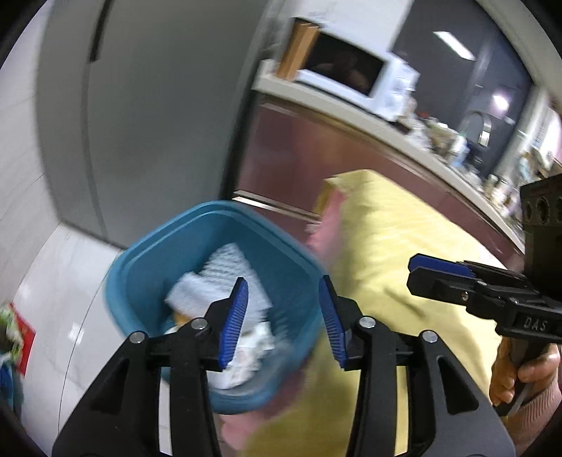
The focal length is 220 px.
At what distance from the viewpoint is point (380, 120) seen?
0.584m

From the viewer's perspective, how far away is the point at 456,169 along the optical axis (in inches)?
42.11

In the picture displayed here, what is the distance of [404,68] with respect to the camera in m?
0.517

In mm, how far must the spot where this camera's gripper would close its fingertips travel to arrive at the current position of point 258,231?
113

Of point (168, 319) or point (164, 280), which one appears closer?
point (164, 280)

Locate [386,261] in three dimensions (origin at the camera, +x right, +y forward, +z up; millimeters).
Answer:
(102, 196, -34)

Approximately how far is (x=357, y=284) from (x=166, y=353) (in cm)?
17.3

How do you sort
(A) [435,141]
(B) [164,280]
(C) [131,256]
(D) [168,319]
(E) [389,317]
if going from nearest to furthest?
(E) [389,317] < (C) [131,256] < (B) [164,280] < (D) [168,319] < (A) [435,141]

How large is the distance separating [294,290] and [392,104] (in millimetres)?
750

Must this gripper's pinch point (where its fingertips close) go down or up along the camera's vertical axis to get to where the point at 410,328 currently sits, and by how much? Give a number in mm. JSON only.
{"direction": "down", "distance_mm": 49}

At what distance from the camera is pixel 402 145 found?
0.530 metres

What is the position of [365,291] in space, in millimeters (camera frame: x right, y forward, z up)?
(73, 175, -58)

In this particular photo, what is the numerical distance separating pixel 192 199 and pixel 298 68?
1.516 feet

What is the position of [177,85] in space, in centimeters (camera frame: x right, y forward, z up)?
(-23.3, 35.5, 30.9)

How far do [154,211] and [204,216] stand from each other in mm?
485

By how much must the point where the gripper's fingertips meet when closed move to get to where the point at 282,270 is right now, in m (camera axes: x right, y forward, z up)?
(-0.001, 0.111, -0.015)

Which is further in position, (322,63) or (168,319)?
(322,63)

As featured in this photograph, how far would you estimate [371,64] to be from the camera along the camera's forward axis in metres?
0.528

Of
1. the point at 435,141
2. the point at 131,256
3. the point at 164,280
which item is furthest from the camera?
the point at 435,141

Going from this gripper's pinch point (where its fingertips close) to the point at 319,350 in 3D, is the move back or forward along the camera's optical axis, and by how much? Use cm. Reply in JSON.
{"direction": "forward", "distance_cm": 4.2}

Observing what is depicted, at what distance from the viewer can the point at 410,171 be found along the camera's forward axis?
58.1cm

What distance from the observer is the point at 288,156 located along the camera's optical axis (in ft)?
1.895

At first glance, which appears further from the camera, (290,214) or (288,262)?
(290,214)

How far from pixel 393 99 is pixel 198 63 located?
65.1 centimetres

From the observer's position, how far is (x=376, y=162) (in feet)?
1.878

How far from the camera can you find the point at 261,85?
0.440 metres

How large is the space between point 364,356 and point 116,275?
190 mm
